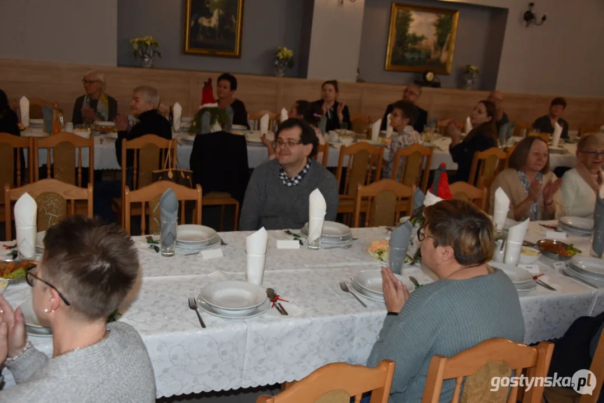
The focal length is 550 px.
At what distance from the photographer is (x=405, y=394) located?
181 centimetres

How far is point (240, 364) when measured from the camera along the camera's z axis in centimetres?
189

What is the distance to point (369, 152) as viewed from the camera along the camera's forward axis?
4613 mm

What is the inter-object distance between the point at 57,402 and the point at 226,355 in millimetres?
748

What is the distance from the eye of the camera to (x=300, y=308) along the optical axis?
204 centimetres

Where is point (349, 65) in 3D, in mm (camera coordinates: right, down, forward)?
(722, -2067, 8359)

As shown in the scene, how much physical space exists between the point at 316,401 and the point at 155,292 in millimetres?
982

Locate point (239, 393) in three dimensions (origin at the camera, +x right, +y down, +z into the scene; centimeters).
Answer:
(-30, 93, 268)

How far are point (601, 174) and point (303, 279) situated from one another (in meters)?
2.62

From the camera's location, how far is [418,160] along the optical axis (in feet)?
15.7

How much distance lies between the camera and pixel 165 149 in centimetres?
443

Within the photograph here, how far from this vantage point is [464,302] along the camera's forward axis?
1.65 meters

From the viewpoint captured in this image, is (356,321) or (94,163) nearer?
(356,321)

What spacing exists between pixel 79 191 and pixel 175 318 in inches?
45.9

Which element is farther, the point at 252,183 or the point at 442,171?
the point at 252,183

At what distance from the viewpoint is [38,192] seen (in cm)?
266

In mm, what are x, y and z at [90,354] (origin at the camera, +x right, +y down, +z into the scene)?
(-484, 350, 1260)

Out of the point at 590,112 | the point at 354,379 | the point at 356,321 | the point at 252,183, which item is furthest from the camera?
the point at 590,112

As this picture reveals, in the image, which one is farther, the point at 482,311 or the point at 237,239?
the point at 237,239

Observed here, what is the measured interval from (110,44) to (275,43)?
7.89 ft

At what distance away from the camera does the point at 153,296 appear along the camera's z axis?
6.63 feet

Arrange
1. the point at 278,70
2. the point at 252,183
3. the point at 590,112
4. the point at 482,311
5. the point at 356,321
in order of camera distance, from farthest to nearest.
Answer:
the point at 590,112 > the point at 278,70 > the point at 252,183 > the point at 356,321 > the point at 482,311

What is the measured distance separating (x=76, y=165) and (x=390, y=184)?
8.41ft
